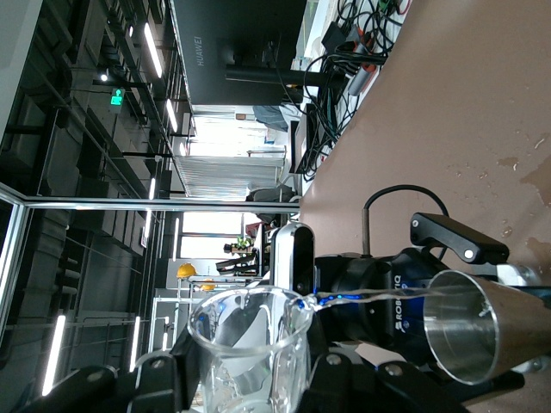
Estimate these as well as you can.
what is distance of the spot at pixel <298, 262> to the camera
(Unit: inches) 11.6 inches
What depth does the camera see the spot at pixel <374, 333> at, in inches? 10.3 inches
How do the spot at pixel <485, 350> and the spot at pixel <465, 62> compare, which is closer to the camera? the spot at pixel <485, 350>
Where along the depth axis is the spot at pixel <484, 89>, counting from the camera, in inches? 14.9 inches
